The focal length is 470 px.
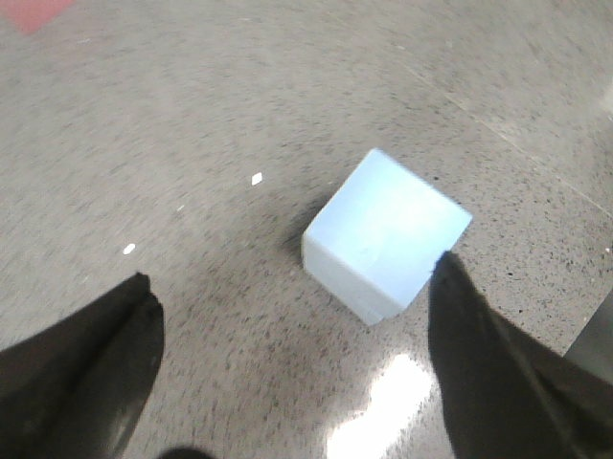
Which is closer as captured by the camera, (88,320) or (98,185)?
(88,320)

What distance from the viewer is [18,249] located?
34.2 cm

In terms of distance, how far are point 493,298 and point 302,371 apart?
0.143 meters

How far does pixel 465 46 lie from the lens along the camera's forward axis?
0.395 metres

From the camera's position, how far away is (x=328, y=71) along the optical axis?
38.8 centimetres

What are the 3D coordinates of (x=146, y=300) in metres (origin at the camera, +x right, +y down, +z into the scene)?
(-0.034, 0.020, 0.100)

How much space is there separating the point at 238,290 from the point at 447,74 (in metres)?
0.241

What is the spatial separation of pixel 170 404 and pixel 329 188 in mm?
184

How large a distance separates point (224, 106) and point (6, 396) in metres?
0.335

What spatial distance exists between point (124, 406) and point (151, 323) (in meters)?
0.018

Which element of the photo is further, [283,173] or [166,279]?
[283,173]

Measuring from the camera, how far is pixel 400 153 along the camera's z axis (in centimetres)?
36.6

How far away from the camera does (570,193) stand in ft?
1.163

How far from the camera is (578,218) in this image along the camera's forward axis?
349 mm

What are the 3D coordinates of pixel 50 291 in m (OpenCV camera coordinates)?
(-0.181, 0.058, 0.333)

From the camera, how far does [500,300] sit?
1.085 feet

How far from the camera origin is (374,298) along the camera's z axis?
0.772 ft

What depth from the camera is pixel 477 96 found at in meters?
0.380

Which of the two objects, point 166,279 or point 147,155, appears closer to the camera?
point 166,279

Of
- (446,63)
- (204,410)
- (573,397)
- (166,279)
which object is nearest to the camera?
(573,397)

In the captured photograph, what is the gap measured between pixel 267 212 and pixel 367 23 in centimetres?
18.7

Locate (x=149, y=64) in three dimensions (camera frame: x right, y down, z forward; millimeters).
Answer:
(-130, -119, 390)

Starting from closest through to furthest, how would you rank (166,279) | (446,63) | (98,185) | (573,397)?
(573,397)
(166,279)
(98,185)
(446,63)
